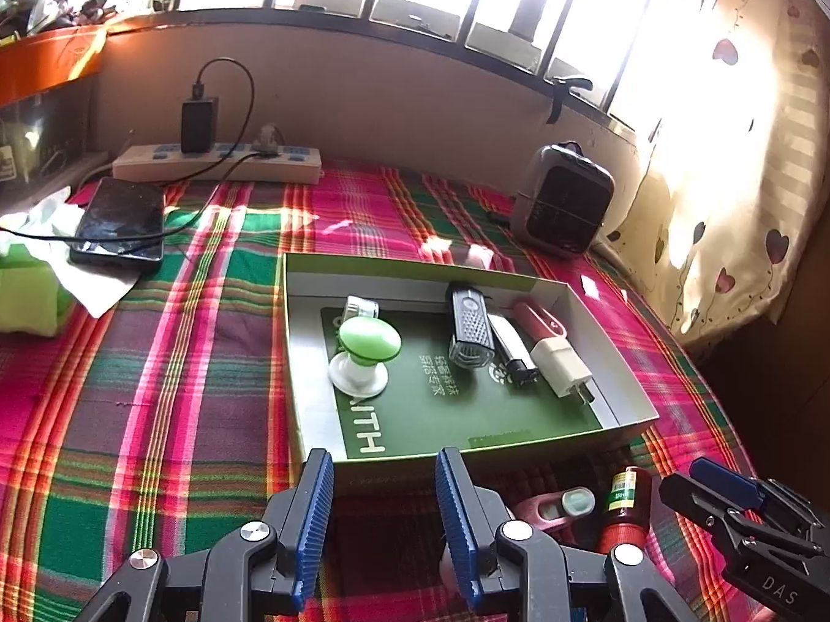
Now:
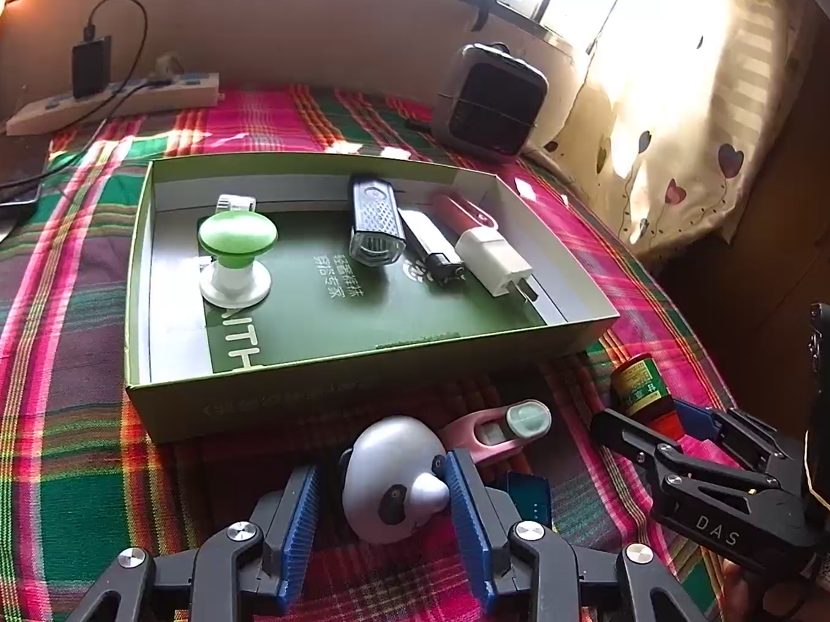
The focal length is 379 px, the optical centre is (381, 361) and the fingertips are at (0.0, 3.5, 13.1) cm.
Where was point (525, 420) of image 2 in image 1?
[575, 503]
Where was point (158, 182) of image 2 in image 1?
[289, 271]
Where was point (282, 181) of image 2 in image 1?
[393, 283]
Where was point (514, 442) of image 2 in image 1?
[565, 519]
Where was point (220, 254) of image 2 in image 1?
[358, 357]
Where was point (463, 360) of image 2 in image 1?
[534, 455]
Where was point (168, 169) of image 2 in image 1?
[297, 260]
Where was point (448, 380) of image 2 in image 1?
[519, 469]
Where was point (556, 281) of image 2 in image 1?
[610, 385]
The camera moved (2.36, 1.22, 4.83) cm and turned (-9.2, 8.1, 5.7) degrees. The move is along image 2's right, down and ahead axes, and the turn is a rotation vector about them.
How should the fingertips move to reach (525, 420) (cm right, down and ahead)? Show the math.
In image 1: (575, 503)
Lens distortion: too large to triangulate
Depth by eye ~ 14.1 cm
Right of the camera ~ 5.7 cm
Down from the camera ~ 2.3 cm
From the fingertips = (right, down, depth) - fingertips = (5.7, 2.3, 14.1) - (0.0, 3.5, 13.1) = (5.7, -1.2, 1.0) cm
Between the fingers? no
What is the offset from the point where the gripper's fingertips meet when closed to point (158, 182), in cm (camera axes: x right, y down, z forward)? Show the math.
In image 1: (289, 271)
Lens distortion: too large to triangulate
Depth by eye ~ 16.6 cm
Right of the camera ~ -12.3 cm
Down from the camera ~ -10.0 cm
From the fingertips = (right, down, depth) - fingertips = (-12.3, -10.0, 16.6) - (0.0, 3.5, 13.1) = (-12.3, -13.5, 3.5) cm
Between the fingers? no
